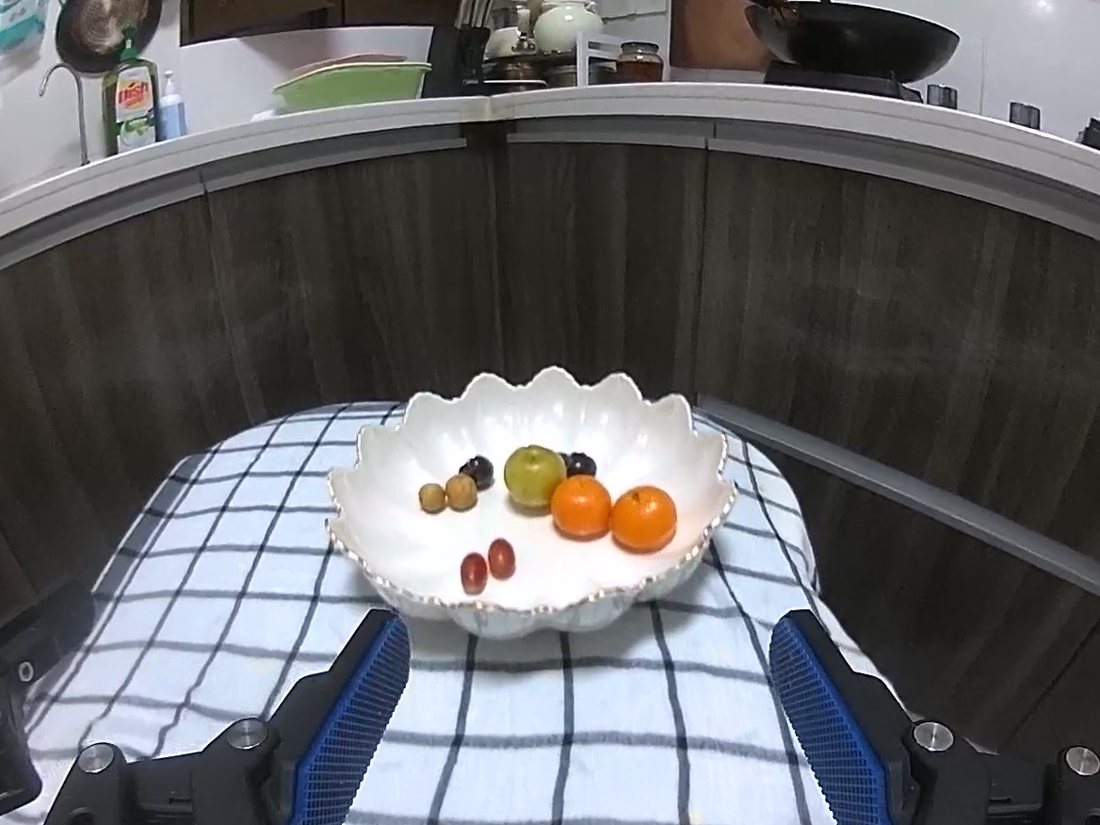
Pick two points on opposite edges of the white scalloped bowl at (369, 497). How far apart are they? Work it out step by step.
Physical span ≈ 26.9 cm
Opposite edges: (329, 523), (730, 483)
Span in pixels = √((730 - 329)² + (523 - 483)²) = 403 px
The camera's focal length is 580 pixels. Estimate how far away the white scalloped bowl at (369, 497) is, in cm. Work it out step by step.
Depth = focal length · physical span / span in pixels = 580 · 26.9 / 403 = 38.7 cm
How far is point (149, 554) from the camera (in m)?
0.386
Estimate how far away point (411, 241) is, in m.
0.771
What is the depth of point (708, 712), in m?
0.294
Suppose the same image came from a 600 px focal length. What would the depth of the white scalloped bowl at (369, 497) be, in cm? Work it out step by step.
Depth = focal length · physical span / span in pixels = 600 · 26.9 / 403 = 40.0 cm
